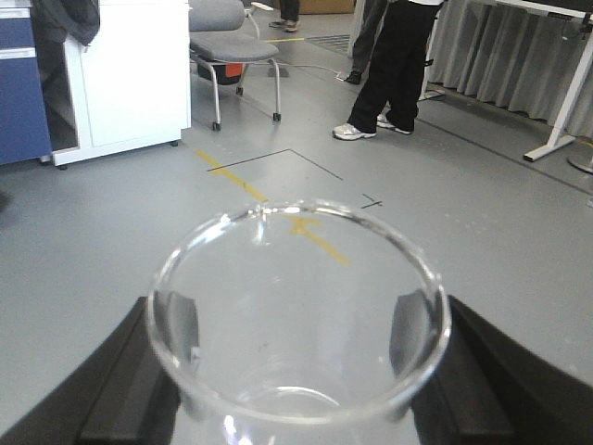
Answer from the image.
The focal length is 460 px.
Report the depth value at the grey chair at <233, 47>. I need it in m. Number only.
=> 2.63
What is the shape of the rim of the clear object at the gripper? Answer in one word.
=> Round
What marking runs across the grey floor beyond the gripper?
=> A yellow line runs across the floor, along with some thin dark lines.
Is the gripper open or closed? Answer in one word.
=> Open
